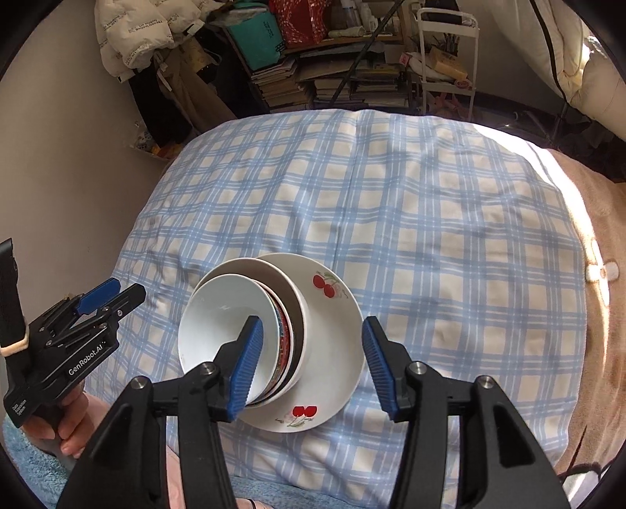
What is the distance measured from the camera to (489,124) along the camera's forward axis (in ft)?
2.49

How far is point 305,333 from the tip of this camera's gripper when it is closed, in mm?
48

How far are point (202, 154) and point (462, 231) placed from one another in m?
0.51

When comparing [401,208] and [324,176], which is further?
[324,176]

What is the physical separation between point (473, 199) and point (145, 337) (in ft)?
1.70

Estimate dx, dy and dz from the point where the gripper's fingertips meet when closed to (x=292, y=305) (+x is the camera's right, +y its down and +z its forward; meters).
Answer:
(-0.016, -0.001, 0.058)

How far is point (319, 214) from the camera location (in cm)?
30.1

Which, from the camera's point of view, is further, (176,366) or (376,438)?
(176,366)

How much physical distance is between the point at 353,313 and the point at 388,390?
5.75 inches

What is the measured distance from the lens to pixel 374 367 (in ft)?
0.30

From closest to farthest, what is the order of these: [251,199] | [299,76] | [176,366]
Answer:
1. [176,366]
2. [251,199]
3. [299,76]

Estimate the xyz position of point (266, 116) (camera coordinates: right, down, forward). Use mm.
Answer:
(-102, -322, 468)

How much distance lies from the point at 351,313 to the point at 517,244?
0.21 meters

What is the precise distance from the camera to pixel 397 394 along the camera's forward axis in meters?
0.07

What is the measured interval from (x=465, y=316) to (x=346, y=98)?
1021mm

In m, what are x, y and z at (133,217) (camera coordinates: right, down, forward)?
(-0.960, -0.230, 1.020)

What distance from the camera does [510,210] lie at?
8.75 inches

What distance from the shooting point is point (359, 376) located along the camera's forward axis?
188 mm

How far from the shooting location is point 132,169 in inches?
36.81

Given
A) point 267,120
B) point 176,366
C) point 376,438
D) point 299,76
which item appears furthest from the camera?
point 299,76

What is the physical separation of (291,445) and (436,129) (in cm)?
48.1

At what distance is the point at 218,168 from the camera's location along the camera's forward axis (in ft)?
1.34

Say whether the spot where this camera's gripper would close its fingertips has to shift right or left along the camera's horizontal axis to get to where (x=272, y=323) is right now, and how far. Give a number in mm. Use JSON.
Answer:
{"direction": "left", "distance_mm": 30}

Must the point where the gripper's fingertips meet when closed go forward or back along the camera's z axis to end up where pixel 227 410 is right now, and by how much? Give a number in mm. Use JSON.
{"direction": "back", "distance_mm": 67}

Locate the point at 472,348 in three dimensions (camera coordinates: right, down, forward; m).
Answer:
(0.158, 0.087, 0.188)

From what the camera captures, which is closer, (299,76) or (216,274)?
(216,274)

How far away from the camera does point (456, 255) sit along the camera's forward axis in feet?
0.76
